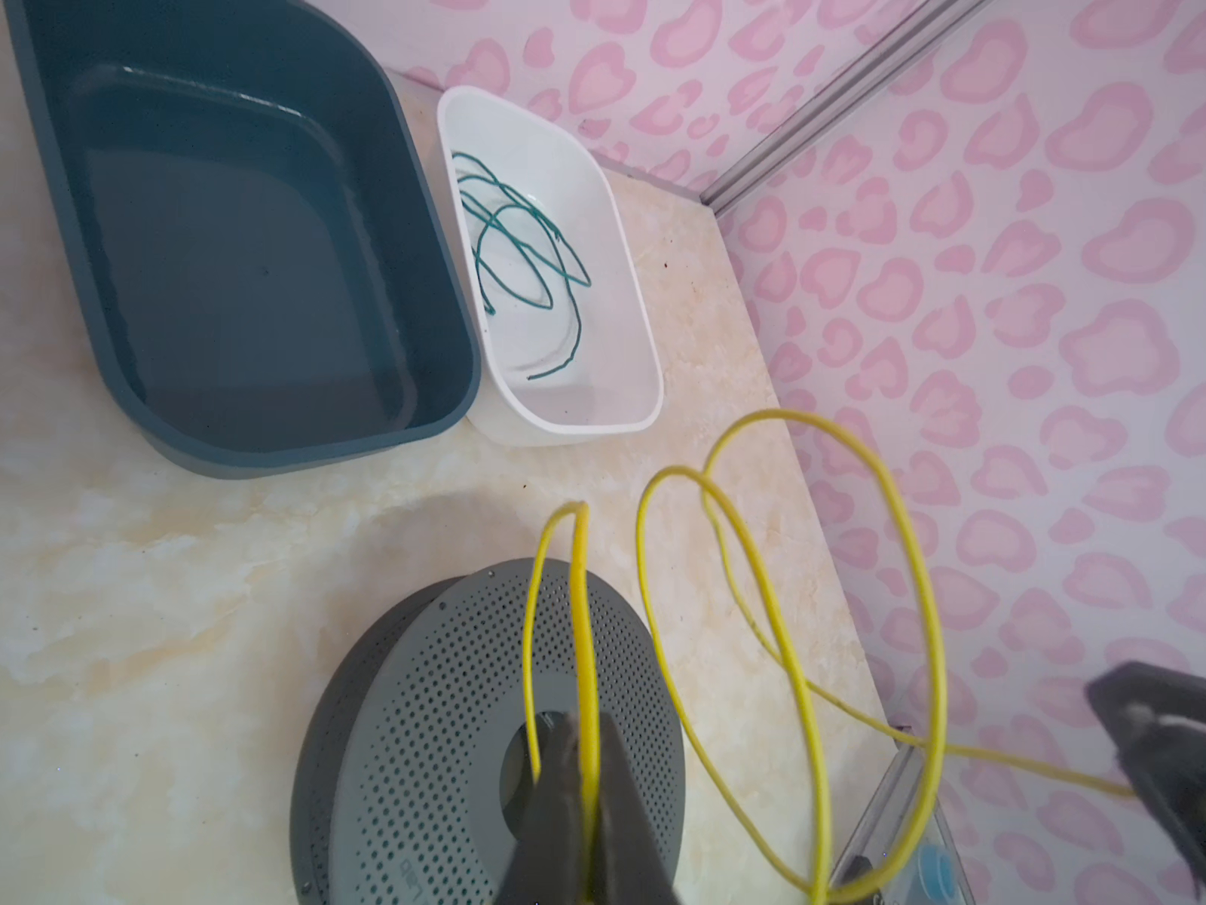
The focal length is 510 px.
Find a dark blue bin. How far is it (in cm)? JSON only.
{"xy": [280, 331], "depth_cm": 28.7}
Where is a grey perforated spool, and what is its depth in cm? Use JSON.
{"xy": [421, 843], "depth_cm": 20.4}
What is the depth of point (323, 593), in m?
0.267
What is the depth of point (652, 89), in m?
0.537
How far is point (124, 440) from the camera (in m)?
0.232
